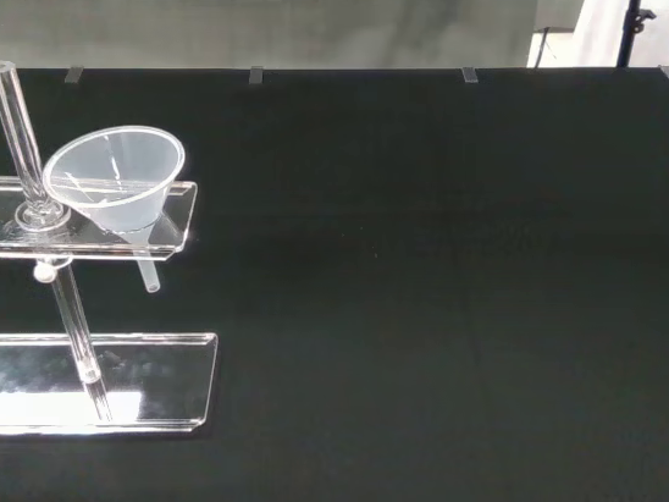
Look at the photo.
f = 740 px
From the camera, how far is the spot at pixel x=125, y=132?
It's 51.2 cm away.
What's the camera depth reading for the stand at x=82, y=380?
I'd estimate 61.2 cm.
What is the Euclidean distance between the spot at pixel x=604, y=20 and the stand at x=82, y=380?
~118.8 cm
quick check: the funnel at x=116, y=176 or the spot at pixel x=56, y=419 closer to cam?
The funnel at x=116, y=176 is nearer the lens.
Which of the spot at pixel x=604, y=20 and the spot at pixel x=442, y=458 is at the greater distance from the camera?
The more distant is the spot at pixel x=604, y=20.
